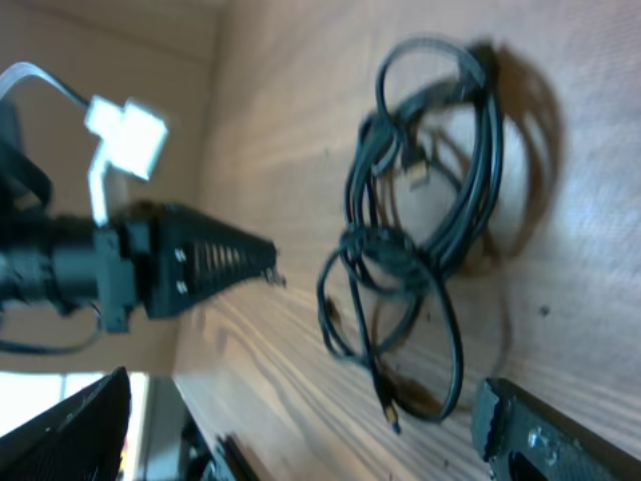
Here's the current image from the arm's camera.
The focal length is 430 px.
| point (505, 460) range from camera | 8.7 cm. |
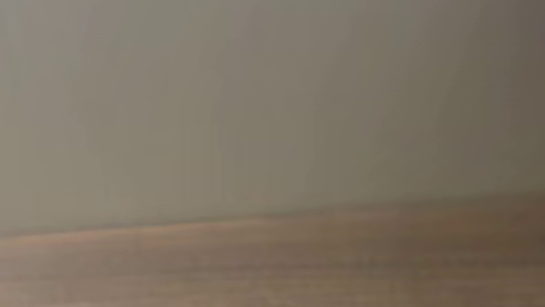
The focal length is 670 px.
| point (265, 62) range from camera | 58.6 cm. |
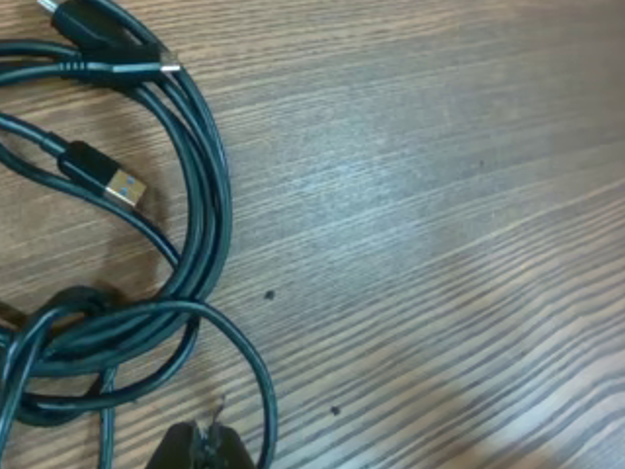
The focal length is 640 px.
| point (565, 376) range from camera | 41.0 cm. |
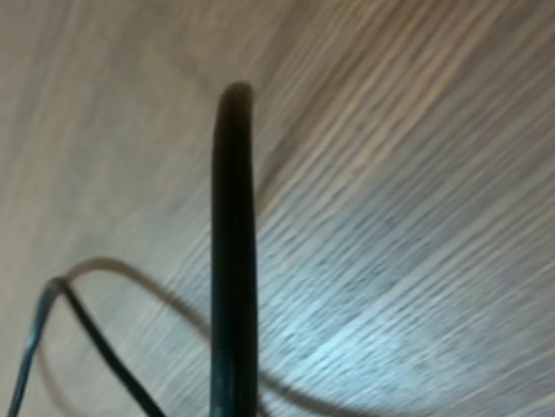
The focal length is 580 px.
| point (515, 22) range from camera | 13.5 cm. |
